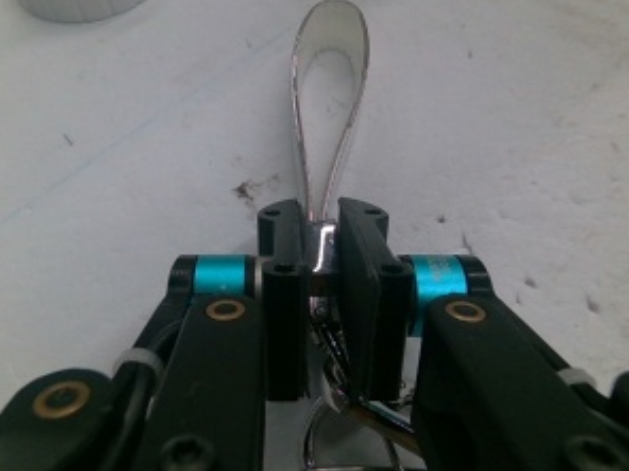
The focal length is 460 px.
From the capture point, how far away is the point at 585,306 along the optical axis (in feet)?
0.362

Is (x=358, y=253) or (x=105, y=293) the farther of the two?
(x=105, y=293)

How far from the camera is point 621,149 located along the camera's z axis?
131 millimetres

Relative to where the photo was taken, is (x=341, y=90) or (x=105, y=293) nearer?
(x=105, y=293)

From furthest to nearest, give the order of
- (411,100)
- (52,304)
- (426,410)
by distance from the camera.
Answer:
(411,100)
(52,304)
(426,410)

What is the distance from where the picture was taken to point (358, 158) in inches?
5.08

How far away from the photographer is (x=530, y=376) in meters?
0.059

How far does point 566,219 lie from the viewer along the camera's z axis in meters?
0.121

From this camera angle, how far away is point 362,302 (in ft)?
0.256

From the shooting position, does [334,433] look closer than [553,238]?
Yes

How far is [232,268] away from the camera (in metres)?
0.078

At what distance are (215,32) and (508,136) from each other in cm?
9.8

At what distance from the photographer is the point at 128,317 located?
10.7cm

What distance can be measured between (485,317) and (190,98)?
0.355 ft

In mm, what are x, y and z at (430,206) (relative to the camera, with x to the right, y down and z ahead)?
(30, -7, 122)

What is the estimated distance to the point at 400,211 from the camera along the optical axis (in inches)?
4.78

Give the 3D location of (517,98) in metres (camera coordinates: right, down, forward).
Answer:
(0.059, -0.040, 0.140)

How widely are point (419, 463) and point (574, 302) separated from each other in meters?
0.055

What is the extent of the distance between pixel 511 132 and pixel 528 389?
0.313 ft

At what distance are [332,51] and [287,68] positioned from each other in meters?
0.016

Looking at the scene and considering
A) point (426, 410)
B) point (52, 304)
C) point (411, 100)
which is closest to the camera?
point (426, 410)

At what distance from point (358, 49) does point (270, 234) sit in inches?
3.33

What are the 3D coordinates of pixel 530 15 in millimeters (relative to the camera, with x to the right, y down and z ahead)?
(70, -72, 156)
